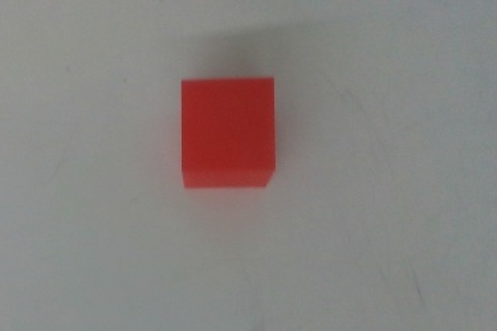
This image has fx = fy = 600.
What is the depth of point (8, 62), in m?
0.368
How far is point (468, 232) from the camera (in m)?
0.338
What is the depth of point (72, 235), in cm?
35.4
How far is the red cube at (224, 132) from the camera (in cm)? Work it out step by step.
True span ≈ 4.7 cm
Edge pixels: (180, 133), (274, 131)
Span in the image = √((274 − 180)² + (133 − 131)²) = 94 px
Distance = focal length × true span / span in the image = 600 × 4.7 / 94 = 30.0 cm
